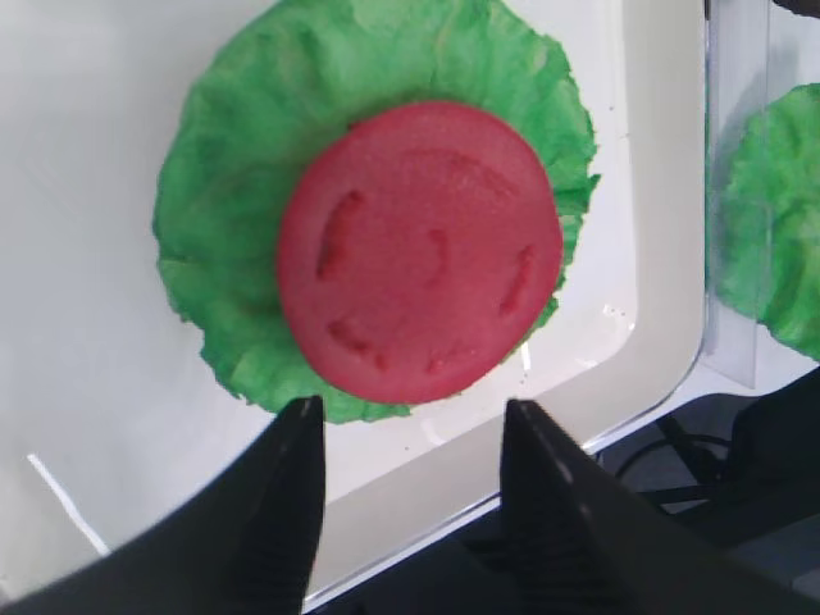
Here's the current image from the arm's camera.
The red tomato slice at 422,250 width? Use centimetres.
7.9 centimetres
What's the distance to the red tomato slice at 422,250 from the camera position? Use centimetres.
15.7 centimetres
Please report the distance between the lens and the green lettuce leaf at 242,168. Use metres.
0.143 metres
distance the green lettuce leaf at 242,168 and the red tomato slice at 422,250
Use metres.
0.047 metres
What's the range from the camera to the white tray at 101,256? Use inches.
6.2 inches
